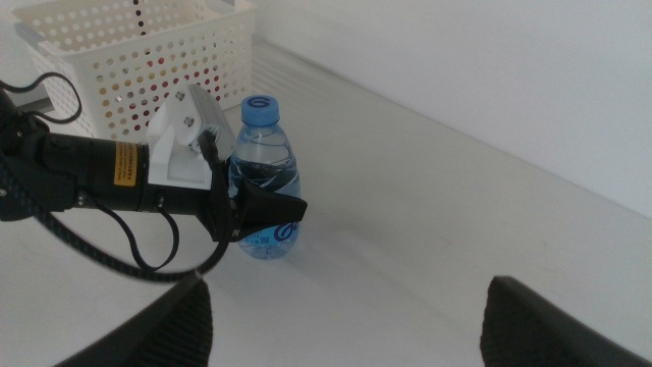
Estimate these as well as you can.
The gap between the jaw tips and the bottle located at <267, 173> is about 28.5 centimetres.
